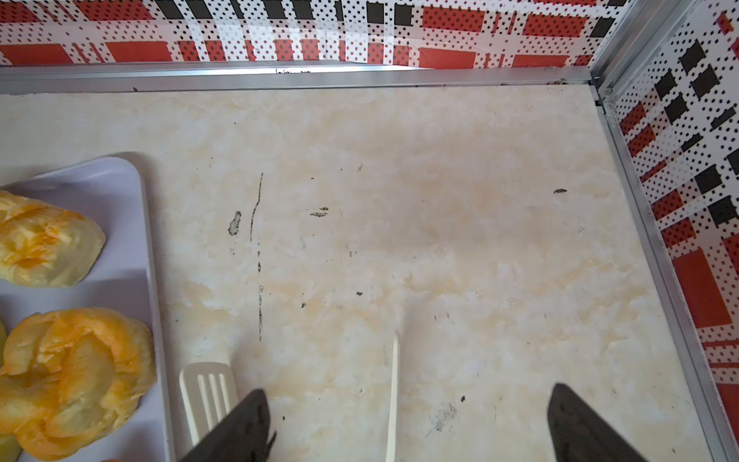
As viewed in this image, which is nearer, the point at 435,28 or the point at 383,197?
the point at 383,197

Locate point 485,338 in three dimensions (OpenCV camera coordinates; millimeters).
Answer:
(96, 82, 258)

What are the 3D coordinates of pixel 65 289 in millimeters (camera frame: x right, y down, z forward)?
(-241, 44, 291)

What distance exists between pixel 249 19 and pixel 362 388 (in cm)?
37.5

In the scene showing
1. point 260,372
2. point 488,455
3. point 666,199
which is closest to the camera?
point 488,455

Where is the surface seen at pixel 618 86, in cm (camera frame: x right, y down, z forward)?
(30.3, -16.4, 35.7)

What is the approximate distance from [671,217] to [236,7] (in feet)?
1.670

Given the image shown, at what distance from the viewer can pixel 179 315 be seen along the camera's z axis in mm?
282

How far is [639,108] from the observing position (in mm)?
344

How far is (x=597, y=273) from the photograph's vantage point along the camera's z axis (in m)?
0.269

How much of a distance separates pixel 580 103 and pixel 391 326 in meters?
0.306

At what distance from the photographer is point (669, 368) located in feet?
0.781

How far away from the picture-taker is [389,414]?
23.9cm

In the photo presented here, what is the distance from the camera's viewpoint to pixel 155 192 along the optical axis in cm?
32.3

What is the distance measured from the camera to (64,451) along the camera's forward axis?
0.730ft

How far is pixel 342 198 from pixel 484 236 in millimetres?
136

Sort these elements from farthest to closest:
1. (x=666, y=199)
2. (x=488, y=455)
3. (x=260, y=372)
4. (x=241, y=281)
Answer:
(x=666, y=199) > (x=241, y=281) > (x=260, y=372) > (x=488, y=455)

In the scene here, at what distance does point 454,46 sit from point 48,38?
454mm

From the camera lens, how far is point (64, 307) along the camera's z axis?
28.7 cm

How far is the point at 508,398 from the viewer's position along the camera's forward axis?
0.242 meters

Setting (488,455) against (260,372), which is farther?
(260,372)

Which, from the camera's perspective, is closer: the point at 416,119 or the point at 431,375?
the point at 431,375

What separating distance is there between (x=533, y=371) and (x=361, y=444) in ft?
0.463
